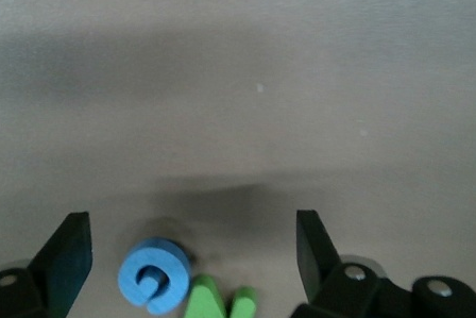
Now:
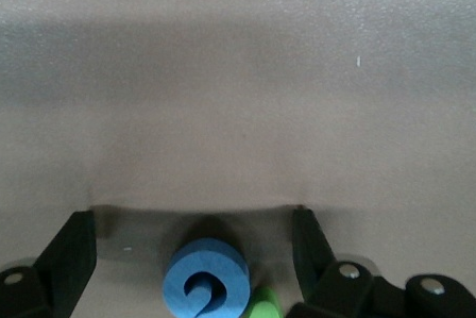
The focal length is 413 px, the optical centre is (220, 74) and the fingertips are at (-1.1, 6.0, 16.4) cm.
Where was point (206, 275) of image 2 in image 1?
[153, 268]
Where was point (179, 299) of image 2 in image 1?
[131, 287]
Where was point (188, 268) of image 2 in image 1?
[138, 262]
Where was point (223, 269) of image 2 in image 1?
[166, 263]
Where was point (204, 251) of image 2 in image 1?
[149, 248]
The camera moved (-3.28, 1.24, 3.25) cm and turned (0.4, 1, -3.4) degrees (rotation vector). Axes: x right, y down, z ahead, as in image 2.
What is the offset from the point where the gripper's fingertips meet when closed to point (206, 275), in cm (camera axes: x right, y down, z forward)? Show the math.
In image 1: (153, 268)
Lens distortion: small
Corrected for the turn = (153, 268) rotated by (-0.4, -1, 3.4) degrees = (134, 268)
Parallax in x = 134 − 206 = -72 px
Pixels from centre = 134 − 220 = -86 px
Depth = (focal length × move right − pixels from centre × move ahead) ÷ parallax = (413 × (-3.28) − (-86) × 3.25) ÷ (-72) = (-1354.64 − (-279.5)) ÷ (-72) = -1075.14 ÷ (-72) = 14.9 cm
Right of the camera = (x − centre x) × depth ÷ focal length = (206 − 220) × 14.9 ÷ 413 = -0.5 cm
Down from the camera = (y − centre y) × depth ÷ focal length = (275 − 74) × 14.9 ÷ 413 = 7.3 cm
Offset = (right, down, depth) − fingertips = (-0.5, 7.3, 14.9) − (-1.1, 6.0, 16.4) = (0.6, 1.3, -1.5) cm
Between the fingers? maybe
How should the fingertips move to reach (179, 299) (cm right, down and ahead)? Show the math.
In image 1: (131, 287)
Lens distortion: small
Corrected for the turn = (131, 287) rotated by (-0.4, -1, 3.4) degrees = (110, 286)
Parallax in x = 110 − 179 = -69 px
Pixels from centre = 110 − 220 = -110 px
Depth = (focal length × move right − pixels from centre × move ahead) ÷ parallax = (413 × (-3.28) − (-110) × 3.25) ÷ (-69) = (-1354.64 − (-357.5)) ÷ (-69) = -997.14 ÷ (-69) = 14.5 cm
Right of the camera = (x − centre x) × depth ÷ focal length = (179 − 220) × 14.5 ÷ 413 = -1.4 cm
Down from the camera = (y − centre y) × depth ÷ focal length = (299 − 74) × 14.5 ÷ 413 = 7.9 cm
Offset = (right, down, depth) − fingertips = (-1.4, 7.9, 14.5) − (-1.1, 6.0, 16.4) = (-0.3, 1.9, -1.9) cm
Between the fingers? maybe
